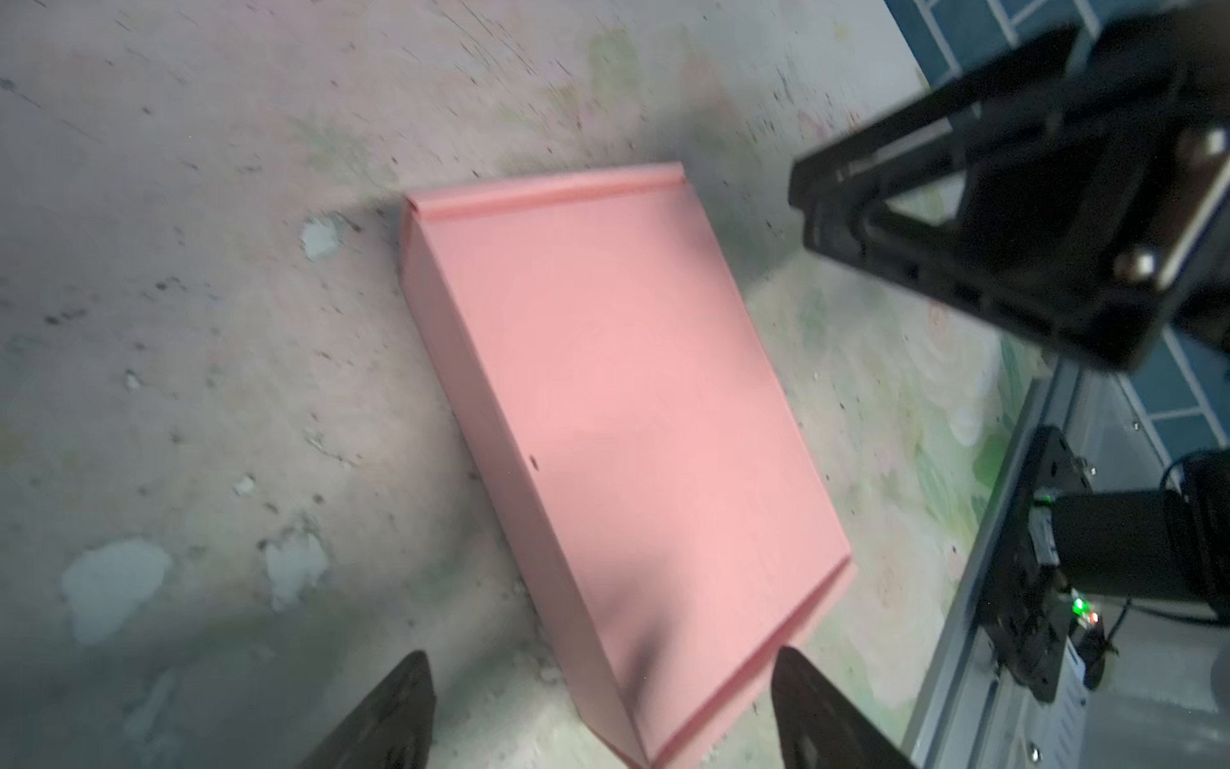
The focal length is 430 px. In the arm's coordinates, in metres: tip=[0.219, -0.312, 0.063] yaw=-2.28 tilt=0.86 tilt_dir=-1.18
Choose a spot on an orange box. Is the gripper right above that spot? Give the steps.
Orange box: pixel (668, 519)
Where the gripper would land: (516, 632)
Error right in the picture ≈ 0.029 m
Error up in the picture ≈ 0.032 m
Picture right, in the arm's axes = (cos(yaw), sin(yaw)) = (cos(-2.28), sin(-2.28)) = (-0.651, -0.759)
Picture up, in the arm's axes = (-sin(yaw), cos(yaw)) = (0.759, -0.651)
Move = error right × picture right + error up × picture up = 0.029 × (-0.651, -0.759) + 0.032 × (0.759, -0.651) = (0.005, -0.043) m
New position = tip + move = (0.219, -0.312) + (0.005, -0.043) = (0.224, -0.355) m
Length of the move = √(0.005² + (-0.043)²) = 0.043 m
Lined up (within 0.02 m)? 0.043 ≥ 0.02, so no
